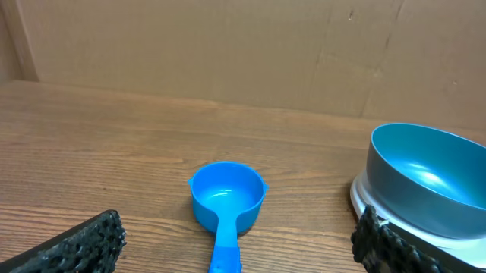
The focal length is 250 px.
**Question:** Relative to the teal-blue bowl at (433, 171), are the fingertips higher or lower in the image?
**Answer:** Lower.

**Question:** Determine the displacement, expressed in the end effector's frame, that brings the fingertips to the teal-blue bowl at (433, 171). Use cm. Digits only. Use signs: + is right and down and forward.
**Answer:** (27.2, 12.6, 22.3)

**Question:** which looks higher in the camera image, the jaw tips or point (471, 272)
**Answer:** The jaw tips.

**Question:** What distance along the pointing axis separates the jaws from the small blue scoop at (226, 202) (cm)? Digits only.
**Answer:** 17.9

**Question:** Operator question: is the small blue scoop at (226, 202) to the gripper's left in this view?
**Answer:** Yes.

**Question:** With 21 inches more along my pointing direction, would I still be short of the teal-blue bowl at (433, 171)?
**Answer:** No.

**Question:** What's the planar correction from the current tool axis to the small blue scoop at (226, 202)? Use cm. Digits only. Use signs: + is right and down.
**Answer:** (-2.2, 14.6)

